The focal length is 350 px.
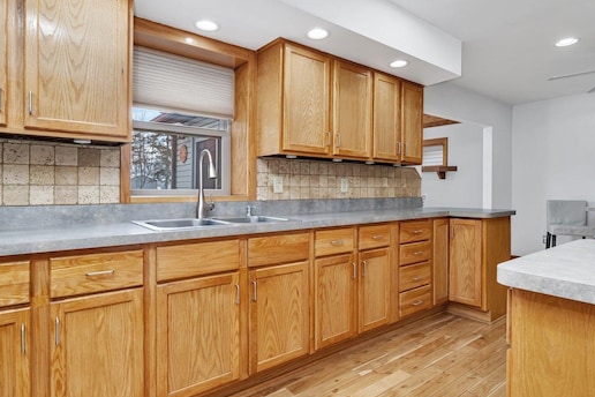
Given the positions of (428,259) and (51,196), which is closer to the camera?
(51,196)

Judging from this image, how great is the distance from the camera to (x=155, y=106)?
227cm

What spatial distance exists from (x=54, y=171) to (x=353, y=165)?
2282 millimetres

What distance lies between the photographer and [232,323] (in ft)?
6.13

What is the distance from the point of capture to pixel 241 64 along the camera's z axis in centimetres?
258

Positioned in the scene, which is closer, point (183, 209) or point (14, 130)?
point (14, 130)

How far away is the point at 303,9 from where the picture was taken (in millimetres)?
1942

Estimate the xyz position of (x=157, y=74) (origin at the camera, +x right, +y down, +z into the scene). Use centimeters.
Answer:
(-92, -81, 228)

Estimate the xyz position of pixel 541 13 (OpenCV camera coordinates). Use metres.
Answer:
(1.78, -1.36, 2.56)

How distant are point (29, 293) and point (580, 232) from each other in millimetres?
5410

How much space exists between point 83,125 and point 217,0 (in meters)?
0.93

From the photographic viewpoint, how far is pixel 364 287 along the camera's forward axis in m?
2.51

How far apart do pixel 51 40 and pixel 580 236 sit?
5525mm

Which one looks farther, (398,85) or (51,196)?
(398,85)

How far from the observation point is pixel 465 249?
3130 millimetres

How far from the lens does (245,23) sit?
2101 mm

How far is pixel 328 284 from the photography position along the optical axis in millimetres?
2295

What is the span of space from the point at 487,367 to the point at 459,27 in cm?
247

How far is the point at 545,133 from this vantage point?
5131 millimetres

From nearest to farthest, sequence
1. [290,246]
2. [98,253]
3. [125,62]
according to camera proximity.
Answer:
[98,253]
[125,62]
[290,246]

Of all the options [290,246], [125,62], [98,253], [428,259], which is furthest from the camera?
[428,259]

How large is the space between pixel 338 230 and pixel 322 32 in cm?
127

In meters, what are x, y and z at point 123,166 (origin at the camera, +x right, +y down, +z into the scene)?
(-0.99, -0.18, 2.01)
